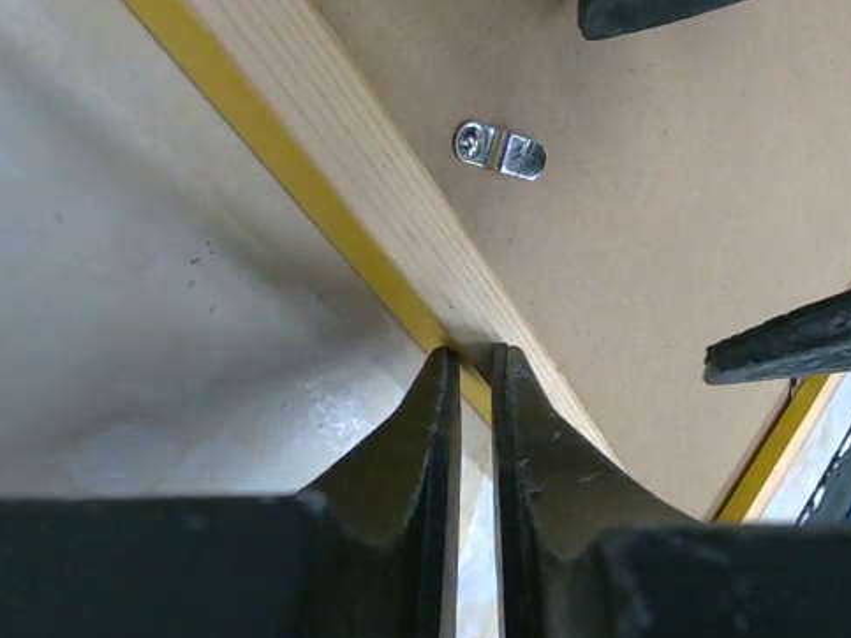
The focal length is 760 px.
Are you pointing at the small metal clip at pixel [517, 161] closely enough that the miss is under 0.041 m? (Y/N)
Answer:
Y
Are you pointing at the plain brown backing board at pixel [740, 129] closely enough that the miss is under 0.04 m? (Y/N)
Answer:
N
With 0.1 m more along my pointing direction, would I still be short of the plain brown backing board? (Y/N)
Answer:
N
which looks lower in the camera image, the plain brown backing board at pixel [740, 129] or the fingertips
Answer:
the fingertips
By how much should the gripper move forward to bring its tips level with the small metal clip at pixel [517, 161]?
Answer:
0.034 m
